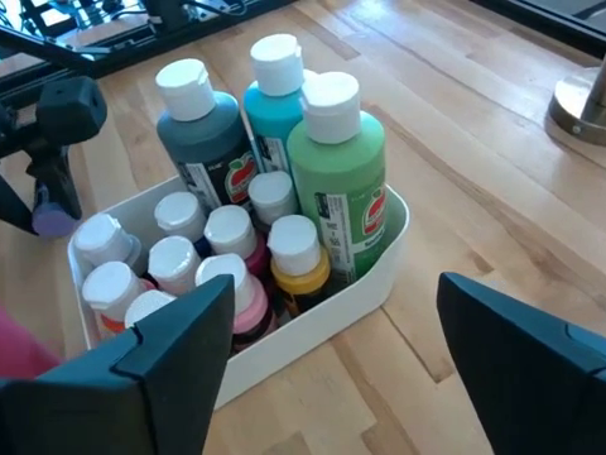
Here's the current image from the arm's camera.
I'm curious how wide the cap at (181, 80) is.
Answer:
Looks like 2.6 cm.
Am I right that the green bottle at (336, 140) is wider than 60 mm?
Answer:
No.
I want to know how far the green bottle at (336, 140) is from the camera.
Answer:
Somewhere near 19.4 cm.
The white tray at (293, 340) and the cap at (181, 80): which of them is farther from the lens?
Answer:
Farther: the white tray
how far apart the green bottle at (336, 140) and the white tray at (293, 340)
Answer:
Estimated: 12.9 cm.
